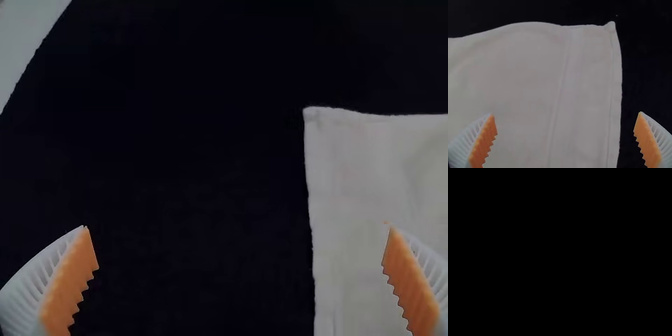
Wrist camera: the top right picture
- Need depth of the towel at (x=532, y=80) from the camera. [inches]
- Close to 11.3 in.
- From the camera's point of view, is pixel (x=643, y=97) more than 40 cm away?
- no
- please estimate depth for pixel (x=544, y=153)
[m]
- 0.228 m, roughly.
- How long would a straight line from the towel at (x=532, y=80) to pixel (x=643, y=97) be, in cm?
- Best guess: 16.3 cm.
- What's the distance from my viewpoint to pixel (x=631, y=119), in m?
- Roughly 0.234 m.
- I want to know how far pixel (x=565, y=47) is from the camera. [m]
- 0.308 m.
